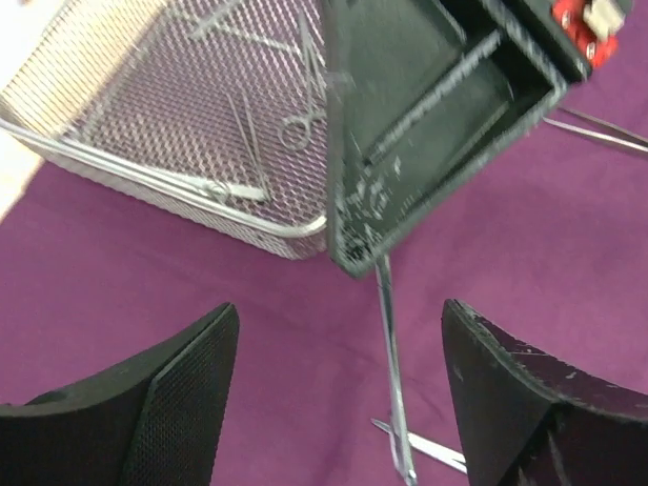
Relative to the gripper, how far over to the left or right is the cloth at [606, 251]?
(A) 188 mm to the left (B) 188 mm to the right
B
distance left right from fingers to the tweezers at [625, 141]?
(A) 219 mm to the right (B) 219 mm to the left
A
If we only count the gripper's forward direction, how far is the cloth from the fingertips?
(A) 251 mm (B) 125 mm (C) 505 mm (D) 62 mm
B
